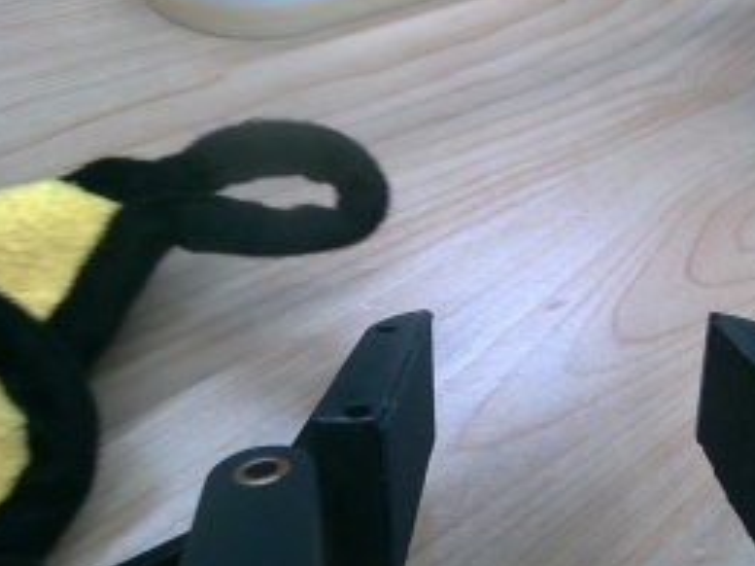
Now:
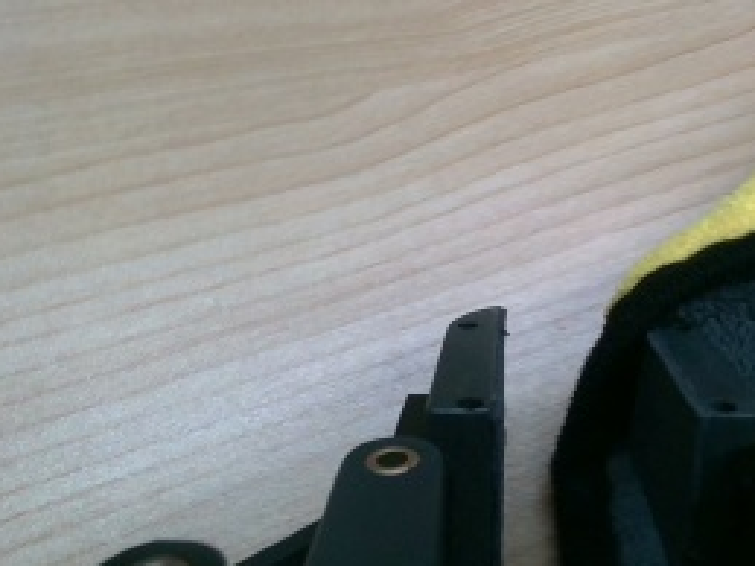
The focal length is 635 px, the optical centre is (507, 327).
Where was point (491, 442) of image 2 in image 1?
on the gripper
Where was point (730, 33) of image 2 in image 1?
[37, 140]
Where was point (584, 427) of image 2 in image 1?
moved
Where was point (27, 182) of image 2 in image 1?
out of view
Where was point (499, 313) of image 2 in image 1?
on the gripper
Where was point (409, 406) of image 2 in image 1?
on the gripper
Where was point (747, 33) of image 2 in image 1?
[63, 137]
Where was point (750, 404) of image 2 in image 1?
on the gripper
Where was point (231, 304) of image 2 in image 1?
out of view
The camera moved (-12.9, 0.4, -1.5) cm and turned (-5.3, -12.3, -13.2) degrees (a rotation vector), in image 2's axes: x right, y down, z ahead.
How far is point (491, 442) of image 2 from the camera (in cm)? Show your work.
Same point in image 1: it moves with the camera, so can't triangulate
Depth: about 7.6 cm
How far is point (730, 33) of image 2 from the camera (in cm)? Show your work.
Same point in image 1: (37, 140)
Lens distortion: small
Without the rotation = (37, 140) rotated by (5.3, 12.3, 13.2) degrees = (262, 19)
Parallax in x = 262 - 730 = -468 px
Pixels from centre = 262 - 507 = -245 px
Depth = (focal length * move right - pixels from centre * move ahead) / parallax = (635 * (-12.9) - (-245) * (-1.5)) / (-468) = (-8191.5 - 367.5) / (-468) = -8559 / (-468) = 18.3 cm
